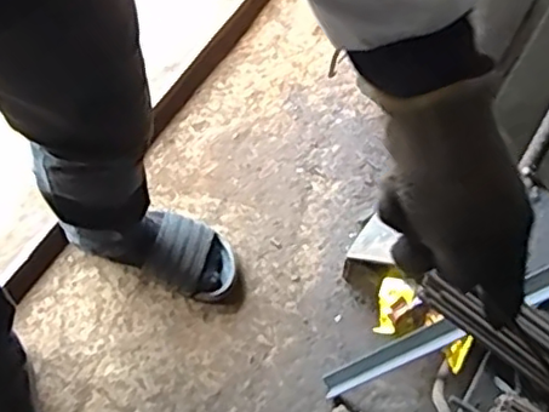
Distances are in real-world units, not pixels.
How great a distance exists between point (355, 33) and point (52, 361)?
2.564ft

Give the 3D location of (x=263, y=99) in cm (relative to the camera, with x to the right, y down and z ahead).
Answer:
(-1.8, -17.9, 119.5)

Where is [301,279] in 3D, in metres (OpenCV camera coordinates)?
(0.039, 0.107, 1.055)

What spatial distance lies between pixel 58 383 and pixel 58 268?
0.17 meters

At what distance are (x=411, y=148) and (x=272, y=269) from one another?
0.70 m

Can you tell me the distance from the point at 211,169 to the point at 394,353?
1.333ft

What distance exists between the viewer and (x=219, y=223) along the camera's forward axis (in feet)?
3.57

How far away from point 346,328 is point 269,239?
0.576 feet

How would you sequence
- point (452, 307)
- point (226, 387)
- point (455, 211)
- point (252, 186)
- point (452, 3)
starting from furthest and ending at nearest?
point (252, 186)
point (226, 387)
point (452, 307)
point (455, 211)
point (452, 3)

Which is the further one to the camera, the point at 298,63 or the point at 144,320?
the point at 298,63

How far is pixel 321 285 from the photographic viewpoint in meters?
1.05

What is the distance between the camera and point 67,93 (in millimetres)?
618

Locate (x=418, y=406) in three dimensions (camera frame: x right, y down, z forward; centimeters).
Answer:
(19.6, 27.2, 98.0)

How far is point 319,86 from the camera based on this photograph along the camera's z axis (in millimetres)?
1210

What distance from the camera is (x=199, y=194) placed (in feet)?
3.64

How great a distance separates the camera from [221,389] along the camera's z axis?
978 mm

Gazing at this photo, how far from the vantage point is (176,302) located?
1.03 meters

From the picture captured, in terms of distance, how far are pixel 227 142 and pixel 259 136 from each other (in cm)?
5.5

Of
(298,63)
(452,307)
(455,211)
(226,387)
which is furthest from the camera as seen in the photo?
(298,63)

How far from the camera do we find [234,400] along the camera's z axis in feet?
3.19

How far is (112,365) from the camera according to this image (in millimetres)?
992

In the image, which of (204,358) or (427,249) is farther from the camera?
(204,358)

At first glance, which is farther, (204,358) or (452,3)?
(204,358)
